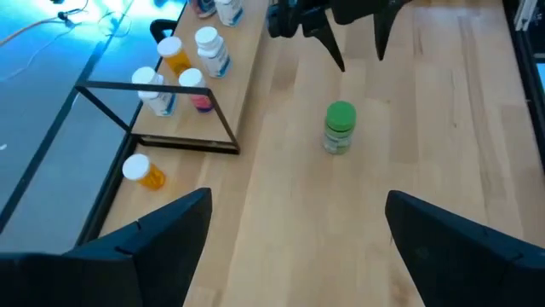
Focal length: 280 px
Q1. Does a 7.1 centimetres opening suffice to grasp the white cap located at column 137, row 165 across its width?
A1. Yes

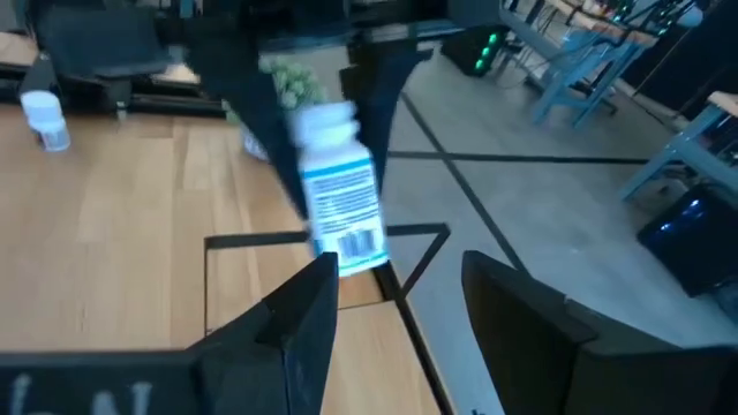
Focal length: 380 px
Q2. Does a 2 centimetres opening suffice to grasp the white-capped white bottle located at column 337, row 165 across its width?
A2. No

